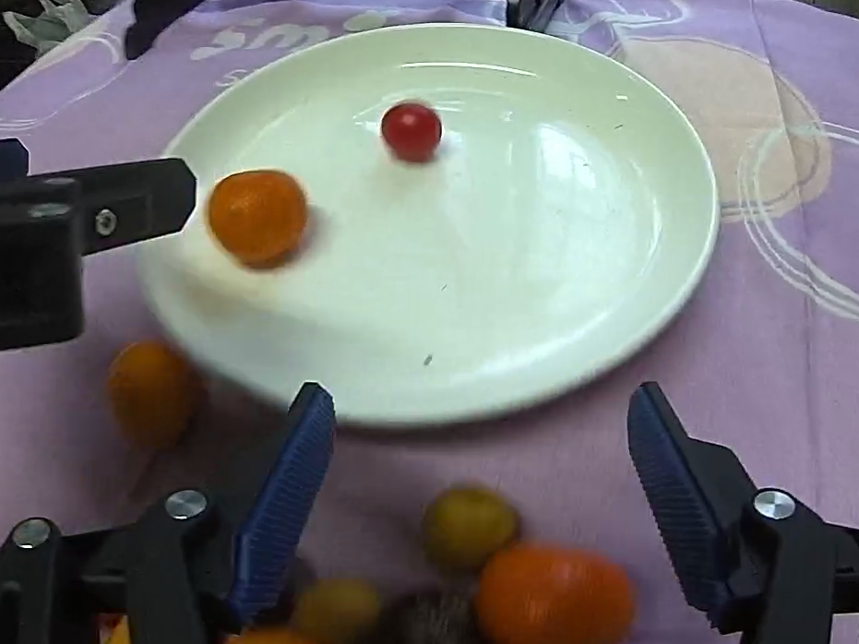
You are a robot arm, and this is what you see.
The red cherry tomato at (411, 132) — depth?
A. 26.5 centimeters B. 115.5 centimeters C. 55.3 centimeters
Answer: A
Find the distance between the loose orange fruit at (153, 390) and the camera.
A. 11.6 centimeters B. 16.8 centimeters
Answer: B
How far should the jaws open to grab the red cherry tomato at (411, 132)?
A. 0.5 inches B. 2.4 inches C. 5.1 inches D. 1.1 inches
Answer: D
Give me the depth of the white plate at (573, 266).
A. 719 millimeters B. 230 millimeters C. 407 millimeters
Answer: B
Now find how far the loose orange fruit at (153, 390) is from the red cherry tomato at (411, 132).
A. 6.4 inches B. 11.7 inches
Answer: A
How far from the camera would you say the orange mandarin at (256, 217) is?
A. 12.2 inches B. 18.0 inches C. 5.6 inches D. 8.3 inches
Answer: D
